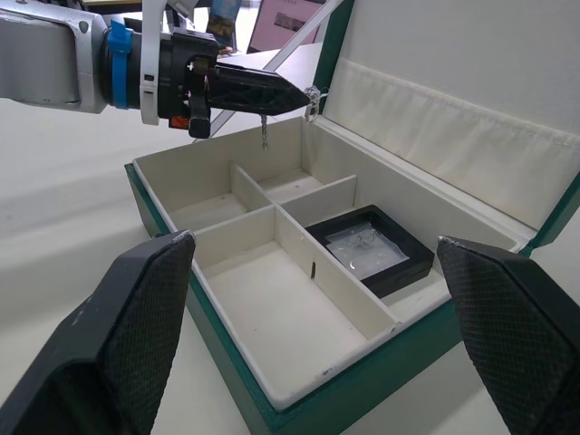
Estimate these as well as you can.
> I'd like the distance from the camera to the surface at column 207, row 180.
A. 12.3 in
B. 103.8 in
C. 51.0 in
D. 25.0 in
A
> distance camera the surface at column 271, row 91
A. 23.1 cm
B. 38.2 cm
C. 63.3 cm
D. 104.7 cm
A
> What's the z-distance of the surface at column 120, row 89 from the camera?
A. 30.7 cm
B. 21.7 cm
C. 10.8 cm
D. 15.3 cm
B
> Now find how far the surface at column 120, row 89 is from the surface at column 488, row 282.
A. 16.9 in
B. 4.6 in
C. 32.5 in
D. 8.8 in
D
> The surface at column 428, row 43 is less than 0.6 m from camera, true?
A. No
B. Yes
B
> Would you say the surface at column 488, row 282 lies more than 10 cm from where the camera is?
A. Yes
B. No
B
